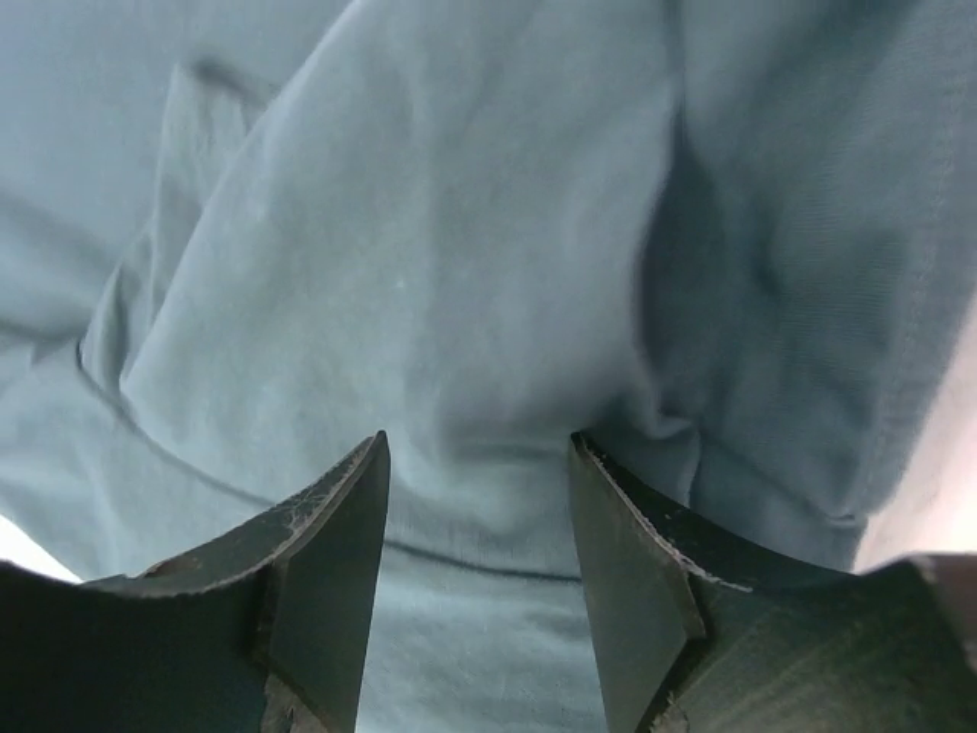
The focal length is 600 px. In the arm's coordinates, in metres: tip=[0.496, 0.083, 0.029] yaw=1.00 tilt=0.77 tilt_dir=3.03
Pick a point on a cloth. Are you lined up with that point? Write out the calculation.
Cloth: pixel (669, 228)
Spot straight below the gripper: (484, 446)
Offset right in the picture ≈ 0.043 m
Offset up in the picture ≈ 0.053 m
Picture right, in the arm's axes = (cos(yaw), sin(yaw)) = (cos(1.00), sin(1.00)) = (0.540, 0.841)
Picture up, in the arm's axes = (-sin(yaw), cos(yaw)) = (-0.841, 0.540)
Move = offset right * picture right + offset up * picture up = 0.043 * (0.540, 0.841) + 0.053 * (-0.841, 0.540) = (-0.021, 0.065) m
Goal = tip + move = (0.496, 0.083) + (-0.021, 0.065) = (0.475, 0.148) m
Distance to move = sqrt((-0.021)^2 + 0.065^2) = 0.068 m
Lined up (within 0.02 m)? 0.068 >= 0.02, so no
